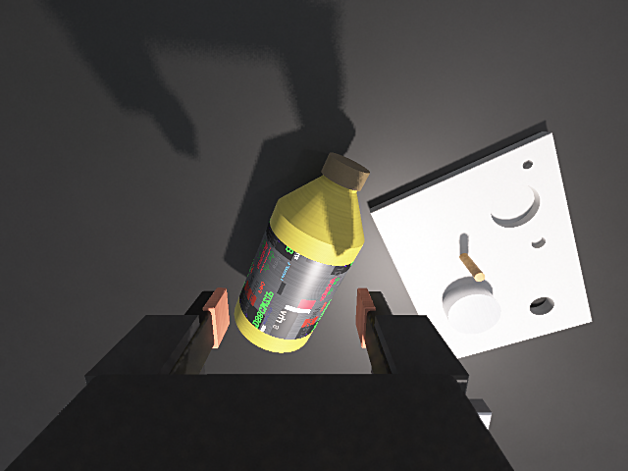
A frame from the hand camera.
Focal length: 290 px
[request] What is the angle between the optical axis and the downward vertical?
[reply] 25 deg
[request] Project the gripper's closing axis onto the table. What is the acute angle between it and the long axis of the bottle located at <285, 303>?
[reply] 67 deg
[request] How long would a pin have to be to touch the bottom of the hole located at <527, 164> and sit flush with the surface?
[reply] 0.006 m
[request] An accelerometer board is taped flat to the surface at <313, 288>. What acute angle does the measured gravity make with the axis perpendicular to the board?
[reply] 21 deg
